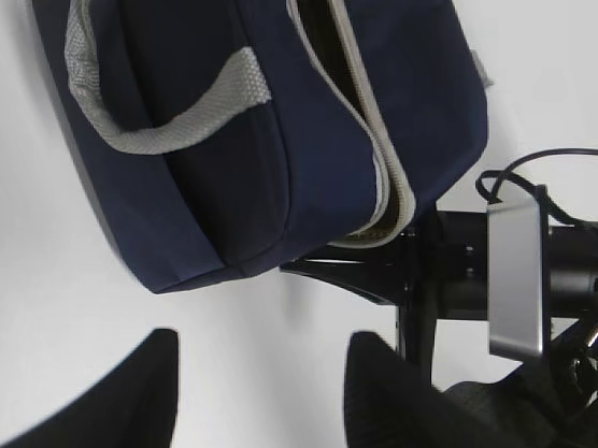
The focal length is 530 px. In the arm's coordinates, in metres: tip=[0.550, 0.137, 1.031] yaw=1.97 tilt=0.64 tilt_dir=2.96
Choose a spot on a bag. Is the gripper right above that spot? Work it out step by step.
Bag: pixel (236, 161)
Going straight down, the gripper lands at: (114, 339)
Error right in the image ≈ 0.021 m
Error up in the image ≈ 0.077 m
Image right, in the arm's axes = (cos(yaw), sin(yaw)) = (cos(1.97), sin(1.97)) = (-0.389, 0.921)
Image up, in the arm's axes = (-sin(yaw), cos(yaw)) = (-0.921, -0.389)
Move = error right × image right + error up × image up = 0.021 × (-0.389, 0.921) + 0.077 × (-0.921, -0.389) = (-0.079, -0.011) m
Target = tip + move = (0.550, 0.137) + (-0.079, -0.011) = (0.471, 0.126) m
Distance to move = √((-0.079)² + (-0.011)²) = 0.080 m
Lined up (within 0.02 m)? 0.080 ≥ 0.02, so no
